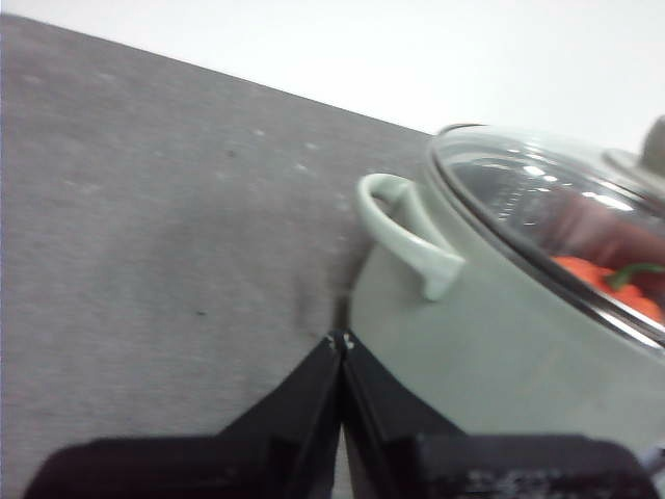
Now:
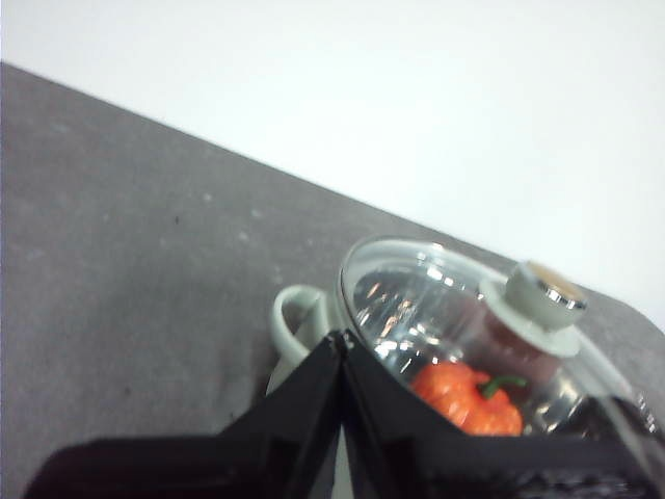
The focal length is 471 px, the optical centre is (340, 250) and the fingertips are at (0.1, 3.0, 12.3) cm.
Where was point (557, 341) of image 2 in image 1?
out of view
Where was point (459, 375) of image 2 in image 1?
[581, 268]
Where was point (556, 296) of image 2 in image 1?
out of view
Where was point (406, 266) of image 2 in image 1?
[498, 162]
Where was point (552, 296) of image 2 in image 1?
out of view
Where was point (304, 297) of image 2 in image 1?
[391, 185]
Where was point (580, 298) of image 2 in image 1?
out of view
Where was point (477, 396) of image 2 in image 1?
[606, 288]
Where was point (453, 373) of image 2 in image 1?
[574, 266]
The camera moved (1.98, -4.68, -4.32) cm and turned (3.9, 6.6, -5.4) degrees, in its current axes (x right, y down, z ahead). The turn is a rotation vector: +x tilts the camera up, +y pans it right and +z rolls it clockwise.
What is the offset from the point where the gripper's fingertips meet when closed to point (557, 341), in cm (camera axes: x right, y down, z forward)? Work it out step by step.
Match in image 1: out of view, so can't triangulate
Depth by eye ≈ 27.7 cm
Right of the camera = (x - centre x) * depth / focal length = (557 - 340) * 27.7 / 471 = 12.8 cm
Down from the camera = (y - centre y) * depth / focal length = (341 - 250) * 27.7 / 471 = 5.4 cm
From the fingertips = (right, down, depth) - fingertips = (12.8, 5.4, 27.7) - (0.1, 3.0, 12.3) = (12.7, 2.4, 15.4) cm
Would closing now pinch that exact spot? no
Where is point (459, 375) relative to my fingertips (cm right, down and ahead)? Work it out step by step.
Match in image 1: (581, 268)
Lens distortion: small
Without the rotation = (581, 268) rotated by (-3.9, -6.6, 5.4) degrees = (513, 318)
Shift in y = 318 - 375 = -57 px
Pixels from centre = 318 - 250 = 68 px
Depth = (focal length * move down - pixels from centre * move ahead) / shift = (471 * (-4.68) - 68 * (-4.32)) / (-57) = (-2204.28 - (-293.76)) / (-57) = -1910.52 / (-57) = 33.5 cm
Right of the camera = (x - centre x) * depth / focal length = (459 - 340) * 33.5 / 471 = 8.5 cm
Down from the camera = (y - centre y) * depth / focal length = (375 - 250) * 33.5 / 471 = 8.9 cm
From the fingertips = (right, down, depth) - fingertips = (8.5, 8.9, 33.5) - (0.1, 3.0, 12.3) = (8.4, 5.9, 21.2) cm
Would closing now pinch that exact spot? no
